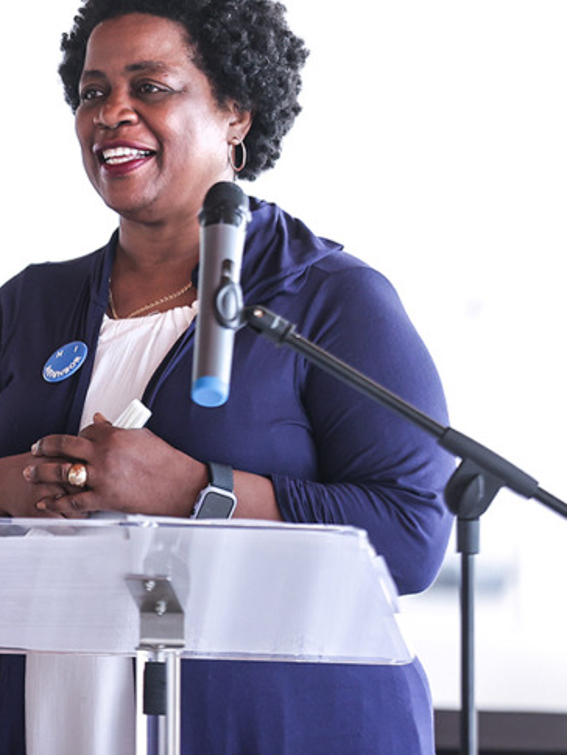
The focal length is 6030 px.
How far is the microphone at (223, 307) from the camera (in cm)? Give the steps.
Edge pixels: (226, 181), (216, 407)
Physical span across the line of sight ~ 20.4 cm
Span in pixels = sqrt((226 - 216)**2 + (407 - 181)**2) = 226 px
Depth = focal length * physical span / span in pixels = 6030 * 20.4 / 226 = 544.3 cm
